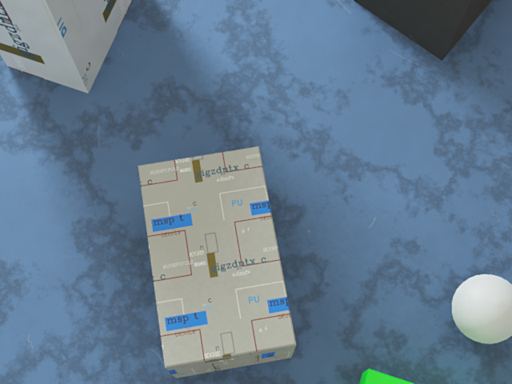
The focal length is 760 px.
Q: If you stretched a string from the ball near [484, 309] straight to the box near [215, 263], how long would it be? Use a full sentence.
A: The vector from the ball near [484, 309] to the box near [215, 263] has a length of 164 mm.
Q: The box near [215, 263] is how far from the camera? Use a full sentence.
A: Relative to the camera, the box near [215, 263] sits at a depth of 443 mm.
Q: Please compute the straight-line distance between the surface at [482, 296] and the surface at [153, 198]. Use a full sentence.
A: The 3D distance between the surface at [482, 296] and the surface at [153, 198] comes to 207 mm.
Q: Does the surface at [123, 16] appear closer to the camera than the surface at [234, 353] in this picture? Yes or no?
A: no
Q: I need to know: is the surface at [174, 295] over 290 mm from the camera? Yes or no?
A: yes
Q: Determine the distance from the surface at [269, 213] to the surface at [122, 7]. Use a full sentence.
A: The actual distance between the surface at [269, 213] and the surface at [122, 7] is close to 209 mm.
